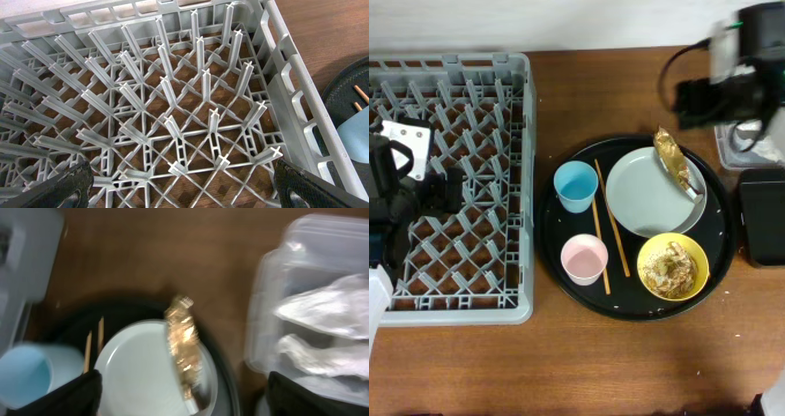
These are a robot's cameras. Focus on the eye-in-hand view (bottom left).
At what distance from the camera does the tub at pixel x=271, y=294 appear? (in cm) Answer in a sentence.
The z-distance from the camera to the tub at pixel x=271, y=294 is 29.3cm.
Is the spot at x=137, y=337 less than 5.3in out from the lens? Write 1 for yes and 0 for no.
0
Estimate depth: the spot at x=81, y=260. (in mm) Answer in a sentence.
The spot at x=81, y=260 is at a depth of 340mm.
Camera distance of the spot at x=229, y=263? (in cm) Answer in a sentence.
The estimated depth of the spot at x=229, y=263 from the camera is 31.6cm.
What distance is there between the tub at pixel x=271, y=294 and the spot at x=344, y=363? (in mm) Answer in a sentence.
The 3D distance between the tub at pixel x=271, y=294 and the spot at x=344, y=363 comes to 128mm.
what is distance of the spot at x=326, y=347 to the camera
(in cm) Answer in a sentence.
From the viewpoint of this photo, the spot at x=326, y=347 is 27.3cm away.
